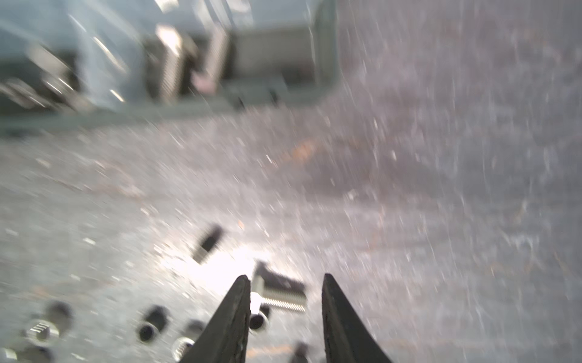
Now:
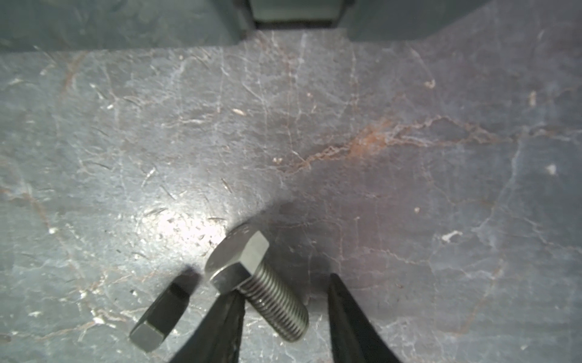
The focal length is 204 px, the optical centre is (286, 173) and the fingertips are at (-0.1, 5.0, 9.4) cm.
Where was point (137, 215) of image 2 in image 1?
[191, 199]
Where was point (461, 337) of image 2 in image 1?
[371, 255]
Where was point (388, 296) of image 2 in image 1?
[326, 232]
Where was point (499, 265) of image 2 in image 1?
[381, 208]
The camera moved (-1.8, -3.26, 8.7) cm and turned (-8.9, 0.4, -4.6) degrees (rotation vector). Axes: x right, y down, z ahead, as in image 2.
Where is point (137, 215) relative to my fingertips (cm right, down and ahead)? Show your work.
In image 1: (191, 199)
Lens distortion: small
With the camera's turn undone = (191, 199) rotated by (8.9, -0.4, 4.6) degrees = (189, 160)
Parallax in y = 160 - 215 = -55 px
Pixels from centre = 160 - 173 = -13 px
Depth = (focal length * move down - pixels from centre * move ahead) / parallax = (204 * (-3.26) - (-13) * 8.7) / (-55) = (-665.04 - (-113.1)) / (-55) = -551.94 / (-55) = 10.0 cm
Right of the camera: about -7.3 cm
Down from the camera: about 1.9 cm
Offset = (right, down, depth) - fingertips = (-7.3, 1.9, 10.0) - (-0.1, 5.0, 9.4) = (-7.2, -3.1, 0.6) cm
Between the fingers? no
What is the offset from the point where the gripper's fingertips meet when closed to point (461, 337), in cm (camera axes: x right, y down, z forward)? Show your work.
In image 1: (371, 255)
Lens distortion: small
With the camera's turn undone = (371, 255) rotated by (8.9, -0.4, 4.6) degrees = (360, 226)
Parallax in y = 226 - 337 = -111 px
Pixels from centre = 226 - 173 = 53 px
Depth = (focal length * move down - pixels from centre * move ahead) / parallax = (204 * (-3.26) - 53 * 8.7) / (-111) = (-665.04 - 461.1) / (-111) = -1126.14 / (-111) = 10.1 cm
Right of the camera: about 8.7 cm
Down from the camera: about 7.6 cm
Offset = (right, down, depth) - fingertips = (8.7, 7.6, 10.1) - (-0.1, 5.0, 9.4) = (8.8, 2.6, 0.7) cm
Between the fingers? no
